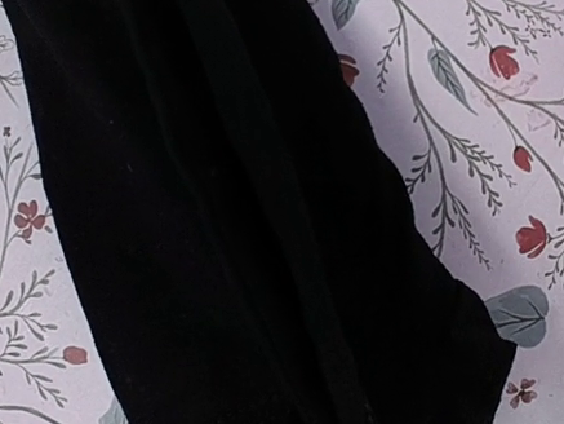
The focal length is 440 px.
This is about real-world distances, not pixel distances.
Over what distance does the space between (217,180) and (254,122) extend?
1.8 cm

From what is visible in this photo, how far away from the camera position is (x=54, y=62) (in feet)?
0.400

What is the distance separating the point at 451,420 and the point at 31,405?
0.454 ft

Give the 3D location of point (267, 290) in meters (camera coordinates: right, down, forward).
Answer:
(-0.004, 0.020, 0.109)

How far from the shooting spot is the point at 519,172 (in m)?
0.118

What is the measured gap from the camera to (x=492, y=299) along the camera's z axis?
0.118 meters

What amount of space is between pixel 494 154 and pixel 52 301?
14.7 centimetres

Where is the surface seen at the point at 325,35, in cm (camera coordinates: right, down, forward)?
(1.2, -5.0, 11.8)

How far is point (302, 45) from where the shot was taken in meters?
0.117

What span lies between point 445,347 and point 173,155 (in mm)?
90

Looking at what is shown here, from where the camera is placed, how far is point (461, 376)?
4.38 inches

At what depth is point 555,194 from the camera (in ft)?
0.384

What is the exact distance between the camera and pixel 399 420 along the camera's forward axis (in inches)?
4.45

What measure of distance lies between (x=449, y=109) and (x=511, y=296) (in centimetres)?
6.0

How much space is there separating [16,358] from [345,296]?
11.6 cm

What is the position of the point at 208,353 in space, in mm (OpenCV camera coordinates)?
(-20, 38, 115)

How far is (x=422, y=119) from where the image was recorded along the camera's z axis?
0.398ft

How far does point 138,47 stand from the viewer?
0.371 feet
